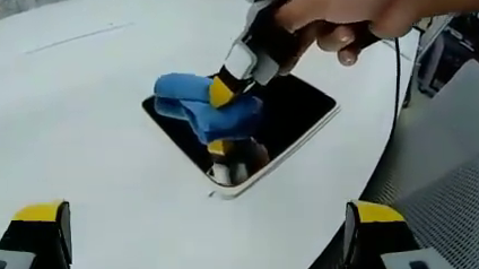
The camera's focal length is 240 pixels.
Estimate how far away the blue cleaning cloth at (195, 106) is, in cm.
28.2
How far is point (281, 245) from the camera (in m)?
0.17
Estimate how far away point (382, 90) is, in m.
0.37
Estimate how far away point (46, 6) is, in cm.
93.5
